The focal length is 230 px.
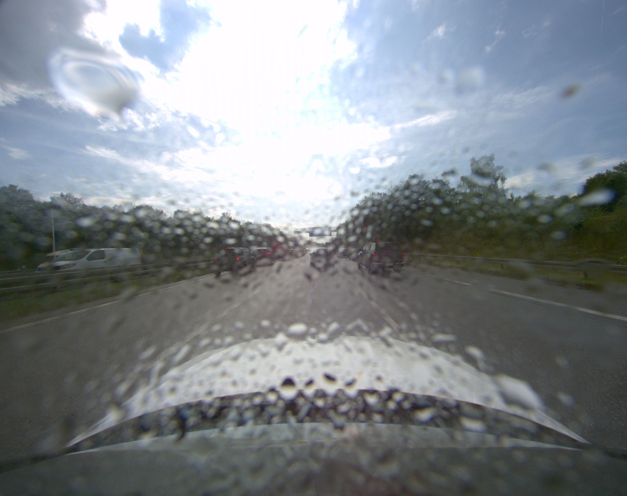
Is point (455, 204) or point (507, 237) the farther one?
point (455, 204)

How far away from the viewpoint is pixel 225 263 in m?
13.3

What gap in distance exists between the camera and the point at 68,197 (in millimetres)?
66430

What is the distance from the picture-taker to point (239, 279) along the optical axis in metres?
11.9

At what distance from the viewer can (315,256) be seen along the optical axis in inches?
647

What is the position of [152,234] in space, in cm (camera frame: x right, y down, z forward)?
(-5424, -410, 7709)

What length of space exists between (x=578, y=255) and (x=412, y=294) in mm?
15202

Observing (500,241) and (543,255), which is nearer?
(543,255)

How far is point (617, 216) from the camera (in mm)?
14672

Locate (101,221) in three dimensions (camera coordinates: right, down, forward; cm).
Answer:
(-5670, -653, 6158)

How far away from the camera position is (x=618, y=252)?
508 inches

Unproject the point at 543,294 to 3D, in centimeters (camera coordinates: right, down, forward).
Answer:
(686, 143, 712)

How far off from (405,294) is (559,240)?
18.0 m

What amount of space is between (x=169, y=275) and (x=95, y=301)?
4345 mm

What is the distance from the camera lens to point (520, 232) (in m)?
20.2

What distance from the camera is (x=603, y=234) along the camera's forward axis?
14.9 m

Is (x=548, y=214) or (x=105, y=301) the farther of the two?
(x=548, y=214)

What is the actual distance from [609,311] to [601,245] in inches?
552

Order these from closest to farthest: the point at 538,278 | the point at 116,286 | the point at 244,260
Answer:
the point at 116,286 < the point at 538,278 < the point at 244,260

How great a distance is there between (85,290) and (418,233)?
35921 millimetres

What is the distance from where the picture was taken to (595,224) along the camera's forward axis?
15325 mm

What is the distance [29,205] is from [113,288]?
6701 centimetres

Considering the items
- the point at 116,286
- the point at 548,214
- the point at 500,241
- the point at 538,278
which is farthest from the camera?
the point at 500,241
